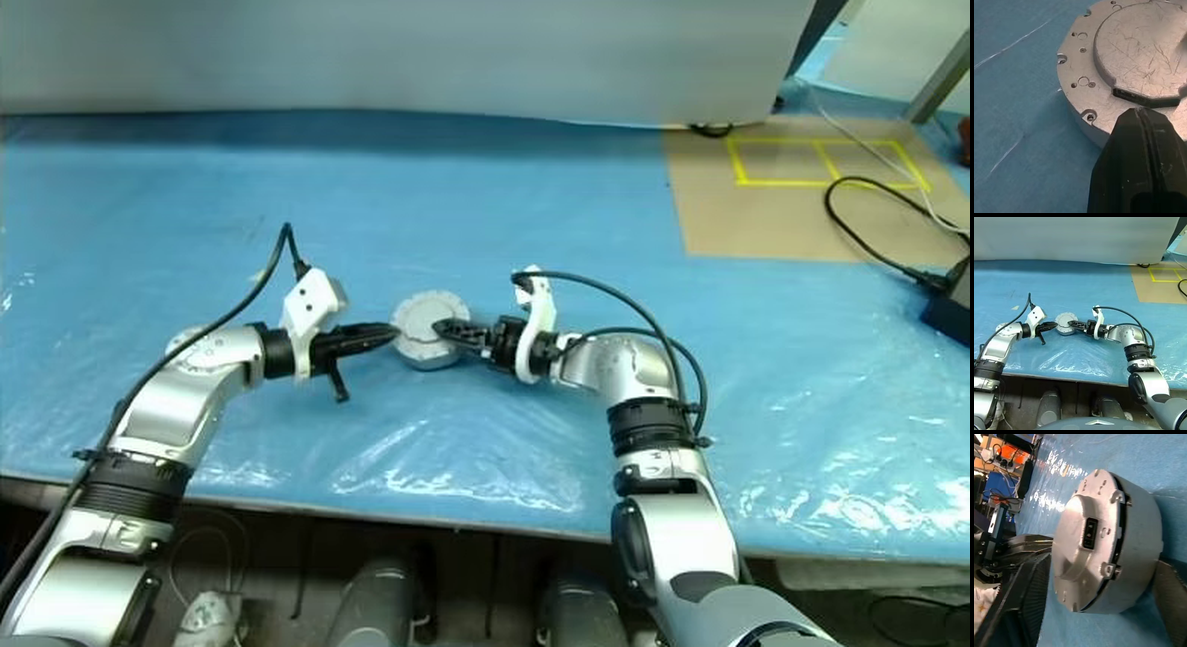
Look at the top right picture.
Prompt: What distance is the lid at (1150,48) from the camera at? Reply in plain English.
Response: From the lens, the lid at (1150,48) is about 115 mm away.

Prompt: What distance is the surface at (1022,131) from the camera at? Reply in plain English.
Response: From the lens, the surface at (1022,131) is about 152 mm away.

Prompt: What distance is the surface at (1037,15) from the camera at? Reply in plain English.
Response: From the lens, the surface at (1037,15) is about 205 mm away.

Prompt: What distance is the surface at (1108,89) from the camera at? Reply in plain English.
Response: From the lens, the surface at (1108,89) is about 115 mm away.

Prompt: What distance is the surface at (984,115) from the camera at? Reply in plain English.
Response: From the lens, the surface at (984,115) is about 162 mm away.

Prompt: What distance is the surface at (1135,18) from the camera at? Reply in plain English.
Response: From the lens, the surface at (1135,18) is about 127 mm away.

